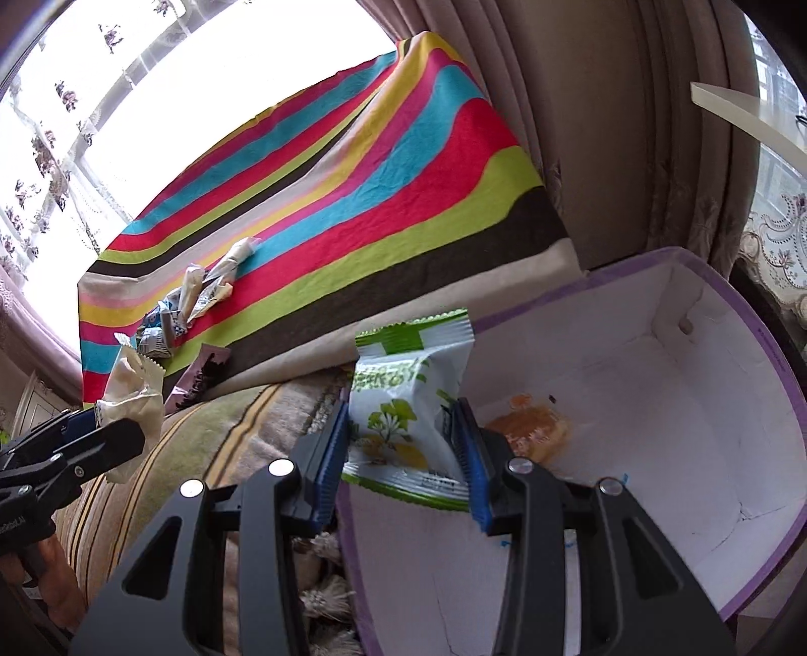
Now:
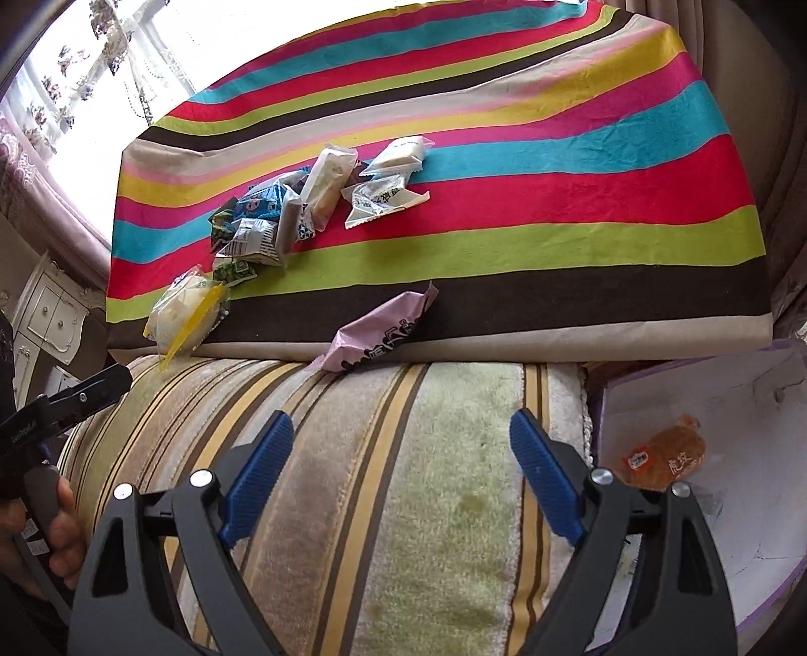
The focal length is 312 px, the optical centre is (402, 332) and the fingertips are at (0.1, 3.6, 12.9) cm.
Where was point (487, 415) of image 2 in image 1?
[220, 416]
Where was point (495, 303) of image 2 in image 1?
[258, 347]
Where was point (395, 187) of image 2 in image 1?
[215, 286]
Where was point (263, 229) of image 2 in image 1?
[156, 333]
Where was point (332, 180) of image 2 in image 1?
[191, 290]
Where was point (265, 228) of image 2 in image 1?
[157, 333]
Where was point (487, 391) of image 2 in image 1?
[229, 404]
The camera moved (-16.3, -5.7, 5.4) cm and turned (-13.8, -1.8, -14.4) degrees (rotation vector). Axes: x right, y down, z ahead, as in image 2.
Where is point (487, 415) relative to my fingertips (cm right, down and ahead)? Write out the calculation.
In image 1: (220, 416)
Lens distortion: too large to triangulate
Depth ≈ 13.5 cm
Right of the camera ≈ 3.9 cm
Down from the camera ≈ 3.8 cm
From the fingertips = (right, down, depth) − fingertips = (3.9, 3.8, 13.5) − (0.1, 3.6, 12.9) = (3.8, 0.2, 0.6) cm
Between the fingers? maybe
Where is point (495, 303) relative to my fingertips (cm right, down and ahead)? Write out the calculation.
In image 1: (258, 347)
Lens distortion: too large to triangulate
Depth ≈ 18.5 cm
Right of the camera ≈ 5.7 cm
Down from the camera ≈ -1.8 cm
From the fingertips = (right, down, depth) − fingertips = (5.7, -1.8, 18.5) − (0.1, 3.6, 12.9) = (5.6, -5.4, 5.6) cm
Between the fingers? no
